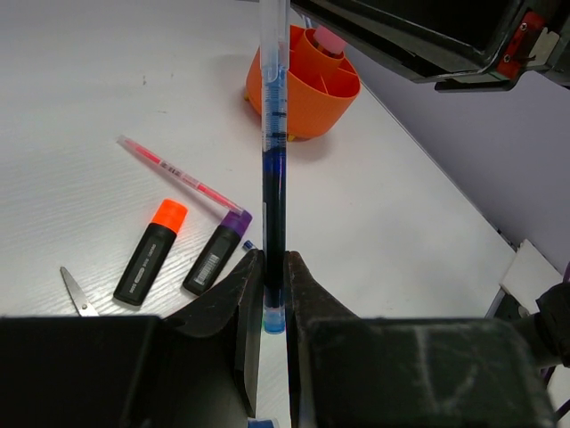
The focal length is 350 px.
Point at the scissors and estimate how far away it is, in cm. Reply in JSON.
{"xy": [84, 308], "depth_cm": 26.5}
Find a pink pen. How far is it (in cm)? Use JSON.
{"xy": [127, 143], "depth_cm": 36.6}
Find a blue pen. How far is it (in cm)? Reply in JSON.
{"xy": [273, 46], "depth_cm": 12.5}
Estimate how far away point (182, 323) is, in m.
0.072
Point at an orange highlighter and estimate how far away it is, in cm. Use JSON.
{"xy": [145, 263], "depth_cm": 29.5}
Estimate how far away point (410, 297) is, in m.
0.443
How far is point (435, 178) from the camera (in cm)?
64.9
